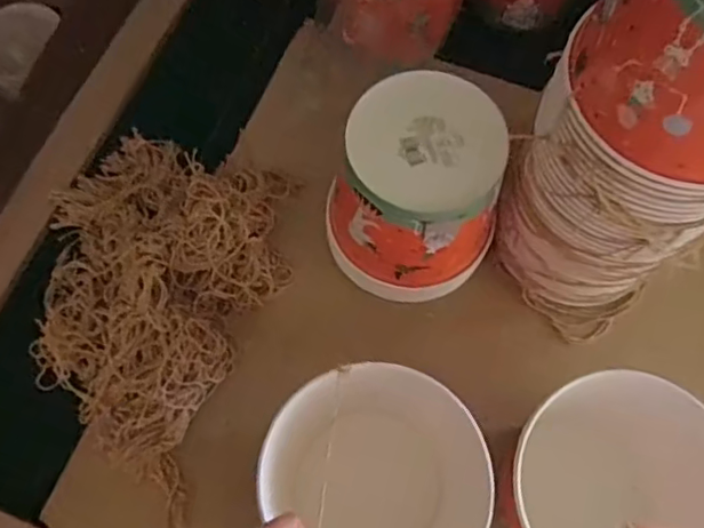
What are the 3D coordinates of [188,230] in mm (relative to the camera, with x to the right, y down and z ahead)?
(-150, -31, 593)

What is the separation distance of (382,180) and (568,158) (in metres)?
0.138

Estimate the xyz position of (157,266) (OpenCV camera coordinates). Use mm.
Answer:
(-176, 3, 586)

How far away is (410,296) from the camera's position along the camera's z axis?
25.02 inches

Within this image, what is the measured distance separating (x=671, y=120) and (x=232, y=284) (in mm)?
390

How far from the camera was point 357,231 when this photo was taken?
1.845ft

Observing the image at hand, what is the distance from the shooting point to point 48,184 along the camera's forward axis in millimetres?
663

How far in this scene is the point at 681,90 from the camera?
35.6cm

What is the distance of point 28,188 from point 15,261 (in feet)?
0.259

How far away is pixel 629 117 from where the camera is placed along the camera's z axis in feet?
1.291

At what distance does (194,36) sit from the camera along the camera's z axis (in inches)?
28.81

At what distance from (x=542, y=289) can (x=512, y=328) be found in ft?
0.271

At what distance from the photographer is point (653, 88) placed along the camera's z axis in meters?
0.367

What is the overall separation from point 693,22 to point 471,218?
0.746 ft

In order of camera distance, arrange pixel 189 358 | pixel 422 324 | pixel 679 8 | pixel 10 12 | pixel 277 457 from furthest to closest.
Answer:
pixel 10 12
pixel 422 324
pixel 189 358
pixel 277 457
pixel 679 8

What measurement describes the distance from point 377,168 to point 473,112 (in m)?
0.093

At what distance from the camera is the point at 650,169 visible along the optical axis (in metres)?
0.414

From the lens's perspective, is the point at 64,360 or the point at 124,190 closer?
the point at 64,360

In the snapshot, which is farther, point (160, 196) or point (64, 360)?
point (160, 196)

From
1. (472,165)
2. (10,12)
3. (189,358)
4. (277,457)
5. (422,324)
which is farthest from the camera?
(10,12)

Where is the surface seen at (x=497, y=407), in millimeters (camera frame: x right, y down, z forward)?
(154, 151, 687)

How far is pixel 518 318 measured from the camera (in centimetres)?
67.5
